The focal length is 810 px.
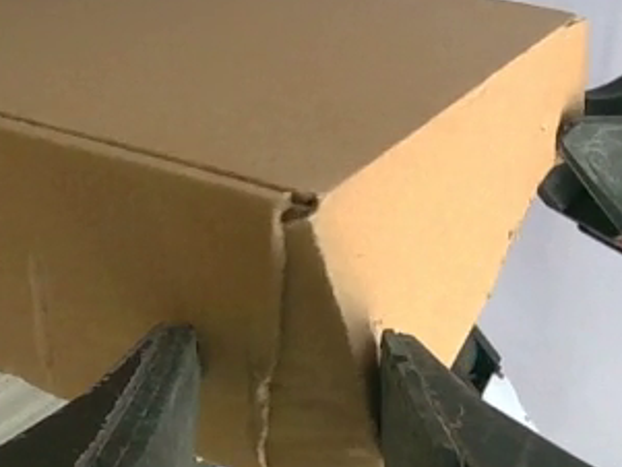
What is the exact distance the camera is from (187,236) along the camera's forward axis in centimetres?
13.4

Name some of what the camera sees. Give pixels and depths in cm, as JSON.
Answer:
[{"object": "box", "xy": [158, 151], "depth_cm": 13.7}]

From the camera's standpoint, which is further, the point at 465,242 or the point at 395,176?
the point at 465,242

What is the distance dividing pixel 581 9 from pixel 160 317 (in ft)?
2.36

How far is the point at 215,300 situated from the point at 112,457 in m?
0.06

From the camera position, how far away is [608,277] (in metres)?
0.83

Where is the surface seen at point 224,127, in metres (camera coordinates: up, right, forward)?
(0.020, -0.016, 0.151)

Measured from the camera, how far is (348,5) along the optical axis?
28.4 centimetres

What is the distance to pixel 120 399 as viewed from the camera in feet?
0.33

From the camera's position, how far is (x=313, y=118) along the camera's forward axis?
160mm

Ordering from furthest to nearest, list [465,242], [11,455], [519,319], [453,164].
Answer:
1. [519,319]
2. [465,242]
3. [453,164]
4. [11,455]

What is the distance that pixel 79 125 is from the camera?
0.15 m

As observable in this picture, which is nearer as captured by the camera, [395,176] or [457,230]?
[395,176]

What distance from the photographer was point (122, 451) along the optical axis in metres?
0.09

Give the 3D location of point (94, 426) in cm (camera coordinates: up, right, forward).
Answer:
(-2.2, -2.5, 9.2)

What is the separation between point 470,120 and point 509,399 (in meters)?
0.43

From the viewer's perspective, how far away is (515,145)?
0.825 feet

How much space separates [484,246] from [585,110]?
0.624 feet
